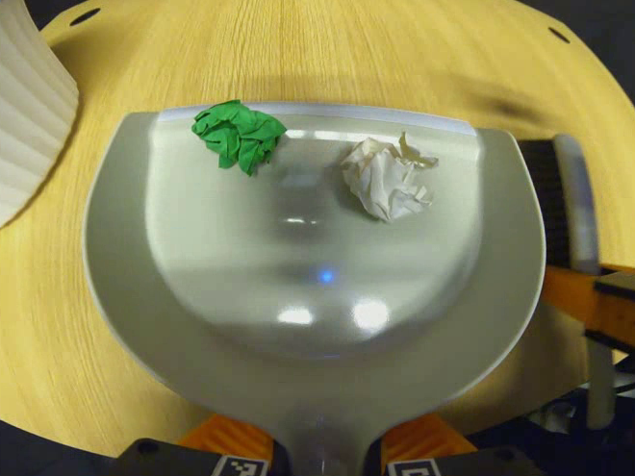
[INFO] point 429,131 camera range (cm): 15
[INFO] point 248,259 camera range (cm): 15
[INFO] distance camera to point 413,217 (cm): 15
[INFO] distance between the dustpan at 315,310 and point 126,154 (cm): 13
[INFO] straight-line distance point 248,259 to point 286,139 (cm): 7
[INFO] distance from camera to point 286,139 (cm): 15
